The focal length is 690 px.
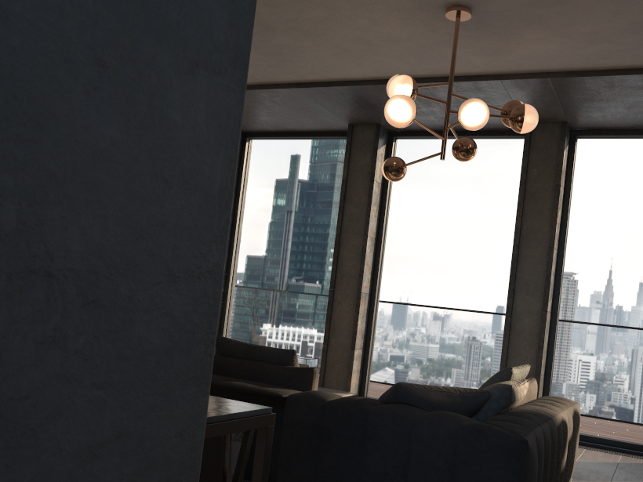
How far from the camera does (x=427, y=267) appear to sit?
7291 millimetres

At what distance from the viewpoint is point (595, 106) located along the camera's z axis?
6063 mm

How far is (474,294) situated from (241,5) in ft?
21.2

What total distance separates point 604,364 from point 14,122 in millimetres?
6613

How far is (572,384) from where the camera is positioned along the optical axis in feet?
21.2

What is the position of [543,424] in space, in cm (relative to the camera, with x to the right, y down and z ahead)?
(104, 86, 316)

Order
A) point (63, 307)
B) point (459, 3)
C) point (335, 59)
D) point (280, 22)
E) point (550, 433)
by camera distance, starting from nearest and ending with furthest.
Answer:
point (63, 307), point (550, 433), point (459, 3), point (280, 22), point (335, 59)

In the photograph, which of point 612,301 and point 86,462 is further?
point 612,301

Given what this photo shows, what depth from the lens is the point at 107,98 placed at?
25.5 inches

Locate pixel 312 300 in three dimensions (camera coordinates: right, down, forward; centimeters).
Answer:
(-10, 68, 785)

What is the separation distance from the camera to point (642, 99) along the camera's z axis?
18.8 feet

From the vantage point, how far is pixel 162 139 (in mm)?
716

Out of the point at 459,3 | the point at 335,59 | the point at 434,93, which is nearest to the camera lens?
the point at 459,3

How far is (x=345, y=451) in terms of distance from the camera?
2.99m

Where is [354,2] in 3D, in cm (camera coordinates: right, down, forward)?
(23, -159, 477)

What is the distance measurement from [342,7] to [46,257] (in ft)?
15.0

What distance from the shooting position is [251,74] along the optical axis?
653 cm

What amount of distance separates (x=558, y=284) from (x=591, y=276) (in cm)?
31

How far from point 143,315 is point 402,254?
22.4 feet

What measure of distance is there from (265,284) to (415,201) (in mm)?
2037

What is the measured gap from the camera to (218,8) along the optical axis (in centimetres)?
79

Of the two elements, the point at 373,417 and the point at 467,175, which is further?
the point at 467,175

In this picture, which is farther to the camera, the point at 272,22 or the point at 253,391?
the point at 272,22
